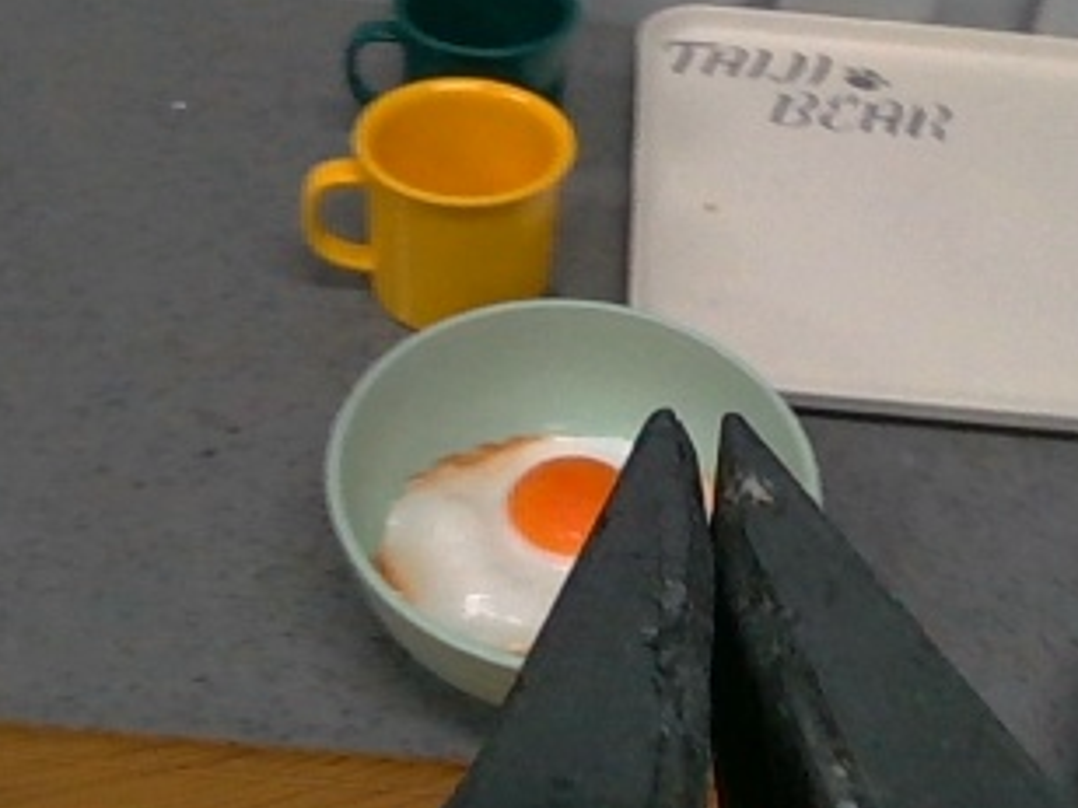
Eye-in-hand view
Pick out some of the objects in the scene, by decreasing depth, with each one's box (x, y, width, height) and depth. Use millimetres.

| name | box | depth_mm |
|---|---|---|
| yellow mug | [301, 77, 277, 252] | 518 |
| light green bowl | [326, 301, 493, 402] | 431 |
| fried egg | [378, 434, 252, 220] | 394 |

